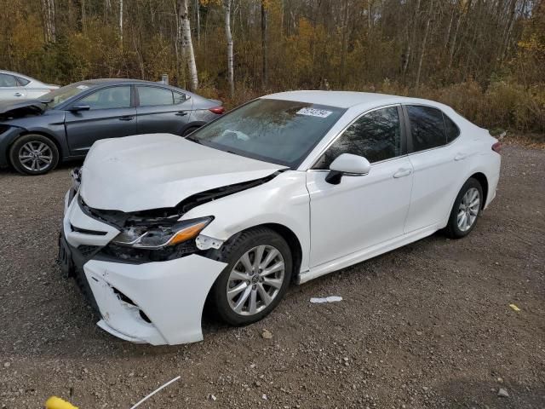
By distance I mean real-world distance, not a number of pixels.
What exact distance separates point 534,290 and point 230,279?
2772 mm

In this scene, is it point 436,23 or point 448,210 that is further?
point 436,23

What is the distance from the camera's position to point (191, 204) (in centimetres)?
288

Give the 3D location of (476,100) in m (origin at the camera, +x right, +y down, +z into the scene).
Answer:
(5.45, -2.79, 12.11)

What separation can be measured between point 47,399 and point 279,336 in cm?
147

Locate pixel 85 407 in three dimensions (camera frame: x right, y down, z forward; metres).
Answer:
(-1.02, 1.11, 2.49)

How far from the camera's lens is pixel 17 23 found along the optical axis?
57.2 ft

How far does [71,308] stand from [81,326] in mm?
259

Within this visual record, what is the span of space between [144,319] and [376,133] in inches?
96.1

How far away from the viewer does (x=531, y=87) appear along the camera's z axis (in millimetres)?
11992

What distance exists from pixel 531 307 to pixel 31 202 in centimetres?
562

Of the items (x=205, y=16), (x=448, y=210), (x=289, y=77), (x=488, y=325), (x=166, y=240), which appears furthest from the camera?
(x=205, y=16)

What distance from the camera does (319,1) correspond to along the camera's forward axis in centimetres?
2348

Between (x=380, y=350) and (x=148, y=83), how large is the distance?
21.2 feet

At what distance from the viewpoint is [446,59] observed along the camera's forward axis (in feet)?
74.0

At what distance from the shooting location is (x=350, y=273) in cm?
410

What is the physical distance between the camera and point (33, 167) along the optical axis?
7020 millimetres

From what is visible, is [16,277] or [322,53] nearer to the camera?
[16,277]

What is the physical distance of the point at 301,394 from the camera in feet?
8.74

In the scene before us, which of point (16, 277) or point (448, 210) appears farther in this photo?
point (448, 210)

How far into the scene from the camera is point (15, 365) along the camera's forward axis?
2.75m

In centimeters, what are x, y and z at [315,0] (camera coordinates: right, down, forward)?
(233, -1103, 2453)

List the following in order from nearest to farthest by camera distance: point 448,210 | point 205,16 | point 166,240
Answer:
point 166,240 < point 448,210 < point 205,16
